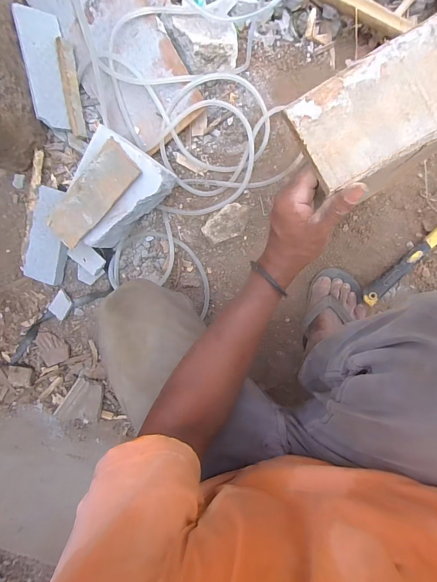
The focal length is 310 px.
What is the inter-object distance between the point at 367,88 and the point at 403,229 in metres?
0.380

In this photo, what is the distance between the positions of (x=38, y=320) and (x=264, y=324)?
1.977 feet

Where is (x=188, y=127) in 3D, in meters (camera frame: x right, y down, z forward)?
(-0.060, -0.322, 0.618)

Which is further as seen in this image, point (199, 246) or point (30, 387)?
point (30, 387)

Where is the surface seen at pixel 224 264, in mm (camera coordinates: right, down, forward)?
(12, -54, 641)

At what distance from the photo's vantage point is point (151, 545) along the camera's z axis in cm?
21.2

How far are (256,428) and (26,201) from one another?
641mm

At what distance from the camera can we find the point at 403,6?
0.692 meters

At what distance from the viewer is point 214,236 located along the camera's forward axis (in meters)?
0.607

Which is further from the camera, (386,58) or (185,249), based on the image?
(185,249)

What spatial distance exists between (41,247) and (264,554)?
2.167ft

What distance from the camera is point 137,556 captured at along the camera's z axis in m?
0.204

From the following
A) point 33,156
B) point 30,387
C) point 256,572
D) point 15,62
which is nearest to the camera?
point 256,572

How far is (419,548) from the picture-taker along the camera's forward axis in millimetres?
182

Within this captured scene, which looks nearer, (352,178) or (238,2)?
(352,178)

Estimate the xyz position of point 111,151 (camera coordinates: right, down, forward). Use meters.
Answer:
(-0.181, -0.236, 0.527)

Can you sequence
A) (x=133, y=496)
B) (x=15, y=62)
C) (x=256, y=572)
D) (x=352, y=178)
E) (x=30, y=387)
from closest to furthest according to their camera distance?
(x=256, y=572), (x=133, y=496), (x=352, y=178), (x=15, y=62), (x=30, y=387)

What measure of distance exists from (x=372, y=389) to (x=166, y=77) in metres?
0.615

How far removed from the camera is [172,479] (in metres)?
0.264

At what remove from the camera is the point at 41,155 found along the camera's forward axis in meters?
0.625

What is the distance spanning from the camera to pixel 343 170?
0.275m

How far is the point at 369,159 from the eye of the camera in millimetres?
273

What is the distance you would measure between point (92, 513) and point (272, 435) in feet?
0.694
